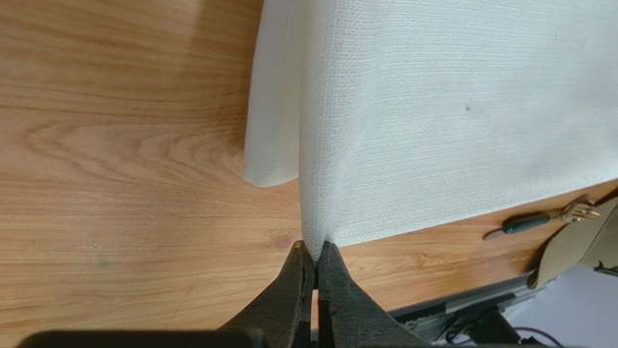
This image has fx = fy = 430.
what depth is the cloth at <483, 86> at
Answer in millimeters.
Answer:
174 mm.
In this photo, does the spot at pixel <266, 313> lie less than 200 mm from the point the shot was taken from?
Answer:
Yes.
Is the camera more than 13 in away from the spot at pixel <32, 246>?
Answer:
No.
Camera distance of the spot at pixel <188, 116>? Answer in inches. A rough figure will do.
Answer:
6 in.
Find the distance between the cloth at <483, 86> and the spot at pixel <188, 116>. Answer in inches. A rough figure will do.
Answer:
5 in.
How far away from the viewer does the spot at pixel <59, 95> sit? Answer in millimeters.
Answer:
119 mm.
